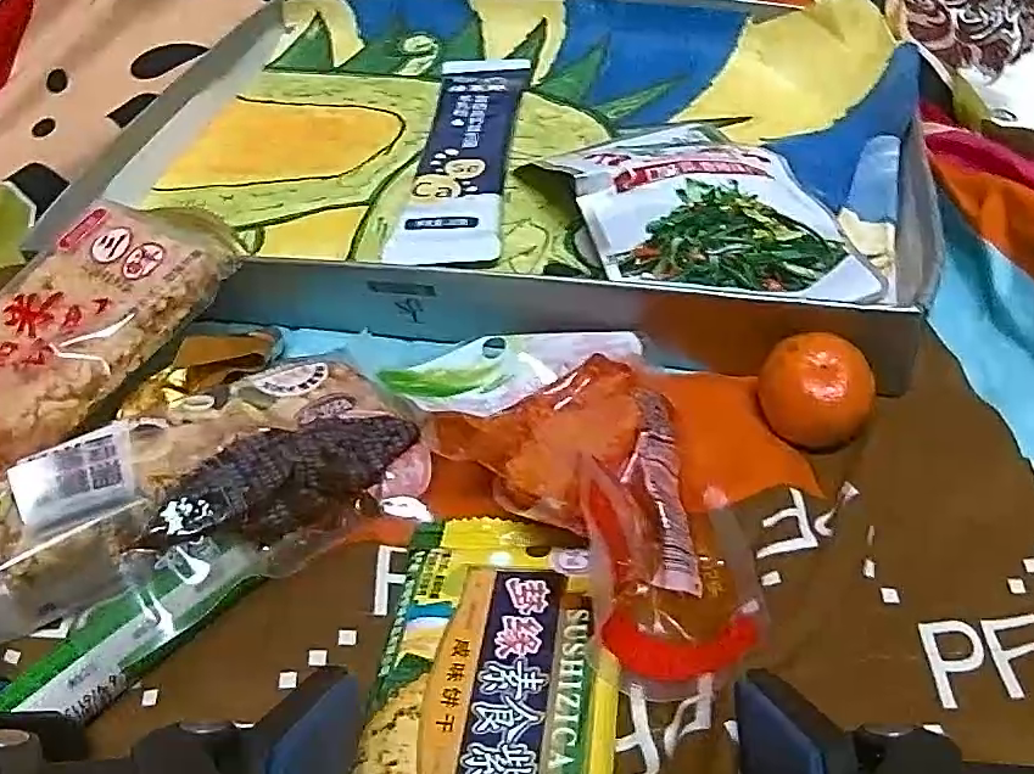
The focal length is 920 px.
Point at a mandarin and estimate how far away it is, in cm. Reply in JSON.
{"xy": [817, 388], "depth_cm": 24.6}
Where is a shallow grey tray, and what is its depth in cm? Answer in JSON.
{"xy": [535, 313], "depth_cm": 28.9}
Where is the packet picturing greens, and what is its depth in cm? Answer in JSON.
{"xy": [717, 228], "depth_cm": 31.7}
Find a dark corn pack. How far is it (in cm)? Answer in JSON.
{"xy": [303, 471], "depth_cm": 23.0}
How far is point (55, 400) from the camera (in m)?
0.251
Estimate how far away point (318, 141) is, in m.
0.420
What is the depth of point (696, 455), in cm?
24.6
